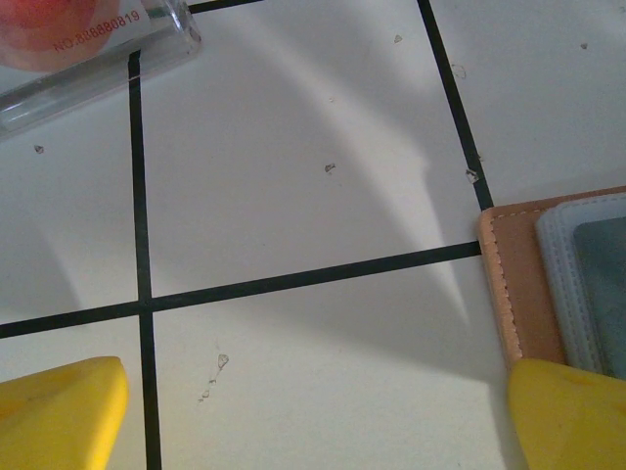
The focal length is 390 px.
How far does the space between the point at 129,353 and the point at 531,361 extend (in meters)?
0.10

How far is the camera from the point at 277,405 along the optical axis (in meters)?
0.10

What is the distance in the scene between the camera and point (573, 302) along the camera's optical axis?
0.09 metres

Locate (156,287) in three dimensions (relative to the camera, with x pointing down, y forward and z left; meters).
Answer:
(0.014, 0.109, 0.044)

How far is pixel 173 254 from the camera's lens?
11.1 centimetres

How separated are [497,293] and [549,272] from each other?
0.044 feet

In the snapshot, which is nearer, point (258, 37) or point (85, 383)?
point (85, 383)

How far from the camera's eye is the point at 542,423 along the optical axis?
82mm

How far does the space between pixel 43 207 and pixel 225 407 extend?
83 mm

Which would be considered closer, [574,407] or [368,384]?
[574,407]

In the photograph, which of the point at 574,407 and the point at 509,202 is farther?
the point at 509,202

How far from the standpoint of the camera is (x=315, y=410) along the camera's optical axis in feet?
0.32

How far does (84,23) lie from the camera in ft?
0.37

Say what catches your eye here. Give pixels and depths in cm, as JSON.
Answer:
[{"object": "red-and-white card", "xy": [88, 49], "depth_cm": 11.7}]

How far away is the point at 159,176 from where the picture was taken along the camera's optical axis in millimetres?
118

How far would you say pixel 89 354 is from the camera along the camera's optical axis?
10.6cm

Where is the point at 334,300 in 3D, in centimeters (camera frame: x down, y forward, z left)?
(1.7, 10.5, -0.6)

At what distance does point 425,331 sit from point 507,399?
0.082 ft
